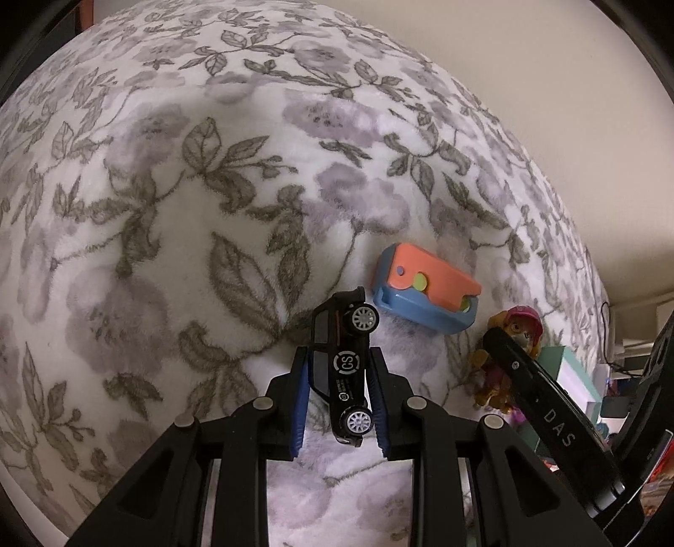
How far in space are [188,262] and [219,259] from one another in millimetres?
16

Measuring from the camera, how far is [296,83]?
0.522 feet

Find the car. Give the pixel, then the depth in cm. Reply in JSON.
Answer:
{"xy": [343, 366], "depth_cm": 10.4}

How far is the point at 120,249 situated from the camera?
101 millimetres

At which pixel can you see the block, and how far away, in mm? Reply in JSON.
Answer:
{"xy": [426, 295], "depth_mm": 134}

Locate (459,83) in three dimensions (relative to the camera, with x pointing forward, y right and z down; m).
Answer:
(0.259, 0.183, -0.305)

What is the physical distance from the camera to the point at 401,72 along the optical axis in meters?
0.212

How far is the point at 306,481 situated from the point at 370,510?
2.08 inches

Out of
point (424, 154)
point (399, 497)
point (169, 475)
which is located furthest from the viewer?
point (424, 154)

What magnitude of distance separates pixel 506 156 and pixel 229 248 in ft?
1.110

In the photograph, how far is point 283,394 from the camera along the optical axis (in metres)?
0.082

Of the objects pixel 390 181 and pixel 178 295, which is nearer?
pixel 178 295

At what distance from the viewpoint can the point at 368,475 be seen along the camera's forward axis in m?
0.124

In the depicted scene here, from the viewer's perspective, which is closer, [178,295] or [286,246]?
[178,295]

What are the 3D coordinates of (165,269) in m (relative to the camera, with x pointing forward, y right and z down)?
(0.109, -0.086, -0.010)

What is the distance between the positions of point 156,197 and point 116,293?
0.186ft

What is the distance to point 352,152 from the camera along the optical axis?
16.0cm

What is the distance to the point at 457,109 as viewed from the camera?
0.232 meters

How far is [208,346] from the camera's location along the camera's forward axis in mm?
111
